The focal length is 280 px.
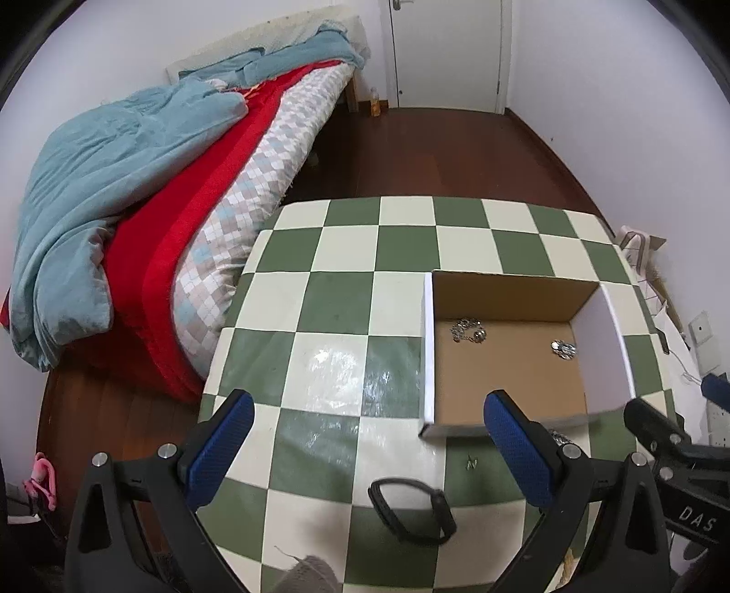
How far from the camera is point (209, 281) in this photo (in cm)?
32.5

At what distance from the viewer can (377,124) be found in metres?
1.55

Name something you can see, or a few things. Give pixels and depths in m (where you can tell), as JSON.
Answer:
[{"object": "white door", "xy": [447, 55]}, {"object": "black band", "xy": [411, 509]}, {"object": "open cardboard box", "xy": [428, 347], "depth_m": 0.181}]

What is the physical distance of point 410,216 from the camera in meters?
0.36

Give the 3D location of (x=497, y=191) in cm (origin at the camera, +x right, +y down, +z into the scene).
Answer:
(57.4, -51.8, 105.7)

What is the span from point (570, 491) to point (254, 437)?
0.25 m

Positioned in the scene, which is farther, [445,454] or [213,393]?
[213,393]

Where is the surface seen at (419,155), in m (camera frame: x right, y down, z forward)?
(0.266, -0.783, 1.255)

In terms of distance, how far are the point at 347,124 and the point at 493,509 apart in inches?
79.16

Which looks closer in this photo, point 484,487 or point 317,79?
point 484,487

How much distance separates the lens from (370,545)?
0.17m

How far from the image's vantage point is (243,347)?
0.27 meters

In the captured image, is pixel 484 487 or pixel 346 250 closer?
pixel 484 487

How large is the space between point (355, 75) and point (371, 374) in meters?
2.15

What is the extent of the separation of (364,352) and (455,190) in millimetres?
1043

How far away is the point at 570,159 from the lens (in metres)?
1.00

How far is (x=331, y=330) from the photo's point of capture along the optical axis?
0.905 feet

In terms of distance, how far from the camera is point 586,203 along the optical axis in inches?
36.86
